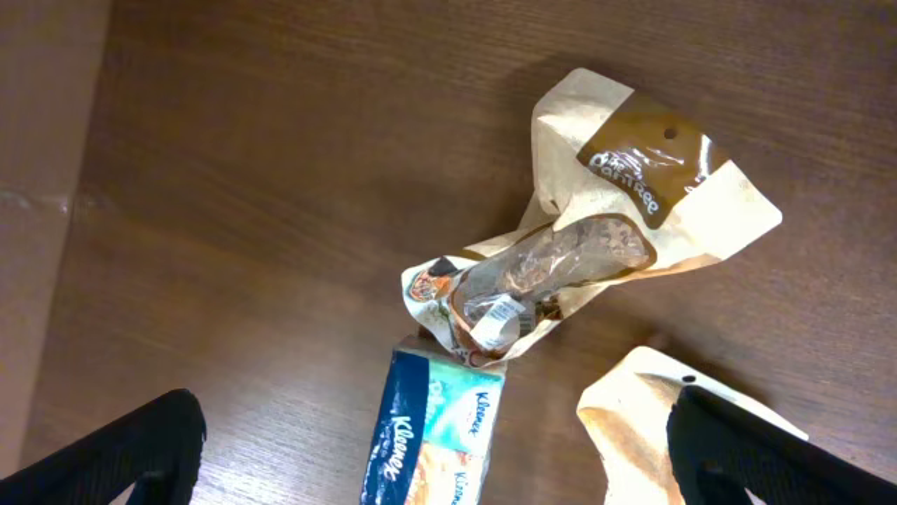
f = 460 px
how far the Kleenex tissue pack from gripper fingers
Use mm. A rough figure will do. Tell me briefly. 206 millimetres from the fingertips.
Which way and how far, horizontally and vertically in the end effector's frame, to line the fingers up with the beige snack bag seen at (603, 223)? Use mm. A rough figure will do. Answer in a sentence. Move the gripper 91 millimetres to the right and 29 millimetres down.
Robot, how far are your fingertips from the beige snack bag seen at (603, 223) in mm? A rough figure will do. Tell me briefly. 200 millimetres.
